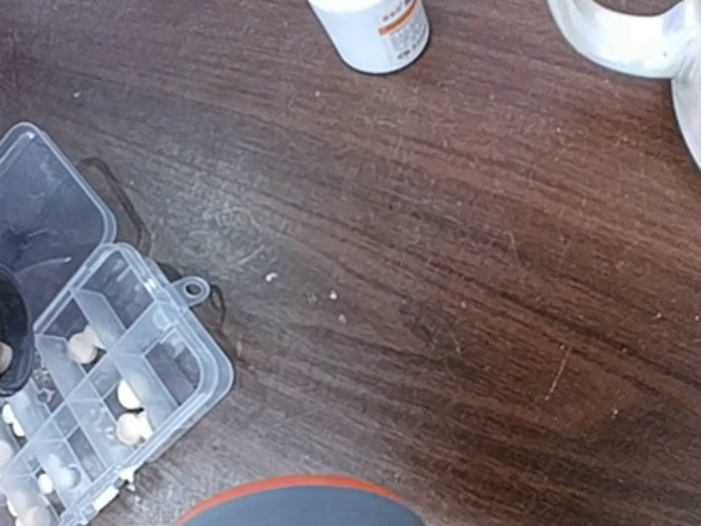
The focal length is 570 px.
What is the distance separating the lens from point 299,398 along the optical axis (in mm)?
170

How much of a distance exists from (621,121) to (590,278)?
0.167 feet

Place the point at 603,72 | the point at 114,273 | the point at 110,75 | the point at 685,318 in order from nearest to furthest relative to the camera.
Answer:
the point at 685,318 → the point at 603,72 → the point at 114,273 → the point at 110,75

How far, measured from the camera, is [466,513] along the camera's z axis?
5.90 inches

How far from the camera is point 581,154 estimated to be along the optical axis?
162 millimetres

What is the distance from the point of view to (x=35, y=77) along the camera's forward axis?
0.768ft

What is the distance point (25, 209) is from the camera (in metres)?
0.217

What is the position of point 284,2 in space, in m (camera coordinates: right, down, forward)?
(-0.024, -0.100, 0.202)

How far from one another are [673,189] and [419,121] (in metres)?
0.083

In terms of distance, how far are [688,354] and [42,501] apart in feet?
0.724

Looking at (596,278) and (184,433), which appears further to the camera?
(184,433)

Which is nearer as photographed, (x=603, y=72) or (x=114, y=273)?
(x=603, y=72)

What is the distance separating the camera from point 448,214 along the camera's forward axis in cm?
16.9

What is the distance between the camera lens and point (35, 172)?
220 mm

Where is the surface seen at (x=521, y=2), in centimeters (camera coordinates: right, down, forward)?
(6.0, -8.9, 17.6)

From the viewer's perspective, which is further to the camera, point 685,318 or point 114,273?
point 114,273

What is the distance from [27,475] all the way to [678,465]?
218 mm

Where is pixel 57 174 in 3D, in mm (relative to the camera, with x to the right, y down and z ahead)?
(-123, -39, 216)

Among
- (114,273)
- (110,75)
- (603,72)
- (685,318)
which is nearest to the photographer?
(685,318)

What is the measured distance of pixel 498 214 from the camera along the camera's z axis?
0.542 feet

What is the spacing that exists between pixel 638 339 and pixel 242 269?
0.125 m

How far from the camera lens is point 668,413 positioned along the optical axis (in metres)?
0.140
